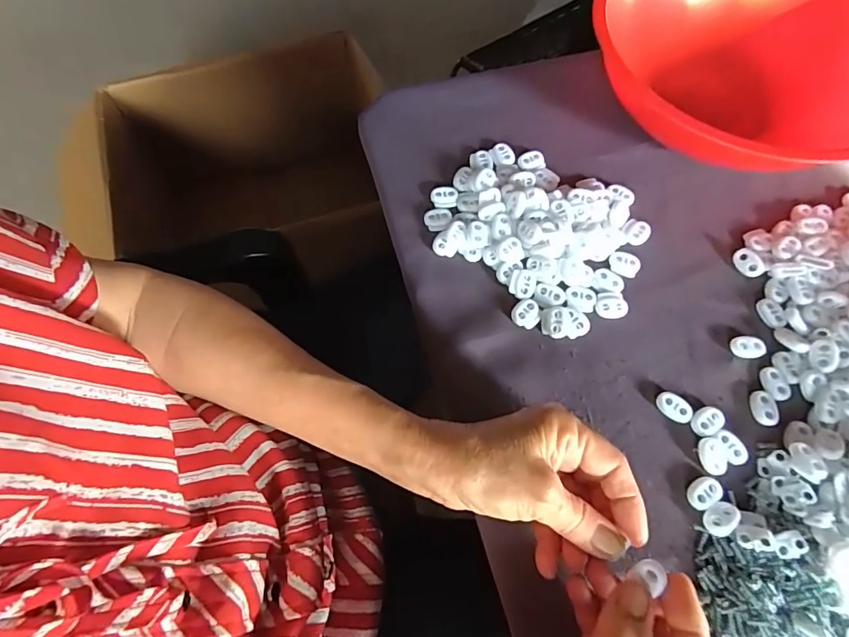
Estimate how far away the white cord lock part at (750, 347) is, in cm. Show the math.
Edge pixels: (729, 347), (766, 347)
Physical size: about 2.6 cm
Size in the image = 766 - 729 = 37 px
Focal length: about 480 px
Depth = focal length * physical size / size in the image = 480 * 2.6 / 37 = 33.7 cm
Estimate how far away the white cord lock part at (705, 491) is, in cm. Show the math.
Edge pixels: (688, 502), (719, 482)
Physical size: about 2.3 cm
Size in the image = sqrt((719 - 688)^2 + (502 - 482)^2) = 37 px
Depth = focal length * physical size / size in the image = 480 * 2.3 / 37 = 29.8 cm
